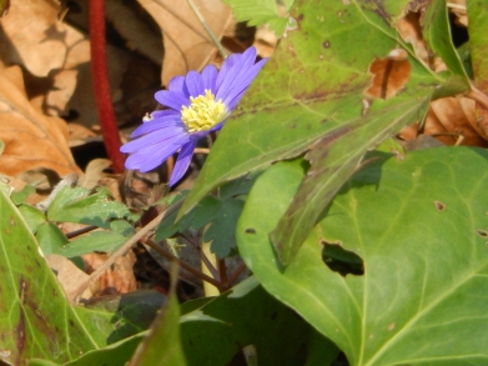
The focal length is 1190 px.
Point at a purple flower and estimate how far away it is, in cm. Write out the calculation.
Pixel: (190, 113)
Opposite edges: (131, 169), (255, 53)
Apparent size = √((255 − 131)² + (169 − 53)²) = 170 px
Real size ≈ 3.9 cm
Depth = focal length × real size ÷ apparent size = 1190 × 3.9 ÷ 170 = 27.3 cm
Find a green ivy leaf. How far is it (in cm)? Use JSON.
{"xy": [323, 91], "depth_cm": 22.8}
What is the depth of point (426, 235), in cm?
21.7
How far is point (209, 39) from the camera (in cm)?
37.1
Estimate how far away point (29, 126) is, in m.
0.373
